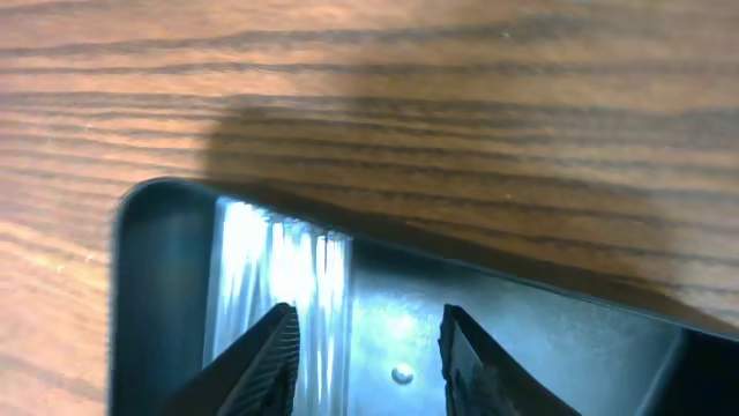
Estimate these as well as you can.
Operator: How far left or right should I steer the arm to line up with the black tray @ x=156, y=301? Roughly is fine.
Robot: Roughly 3 inches left for the black tray.
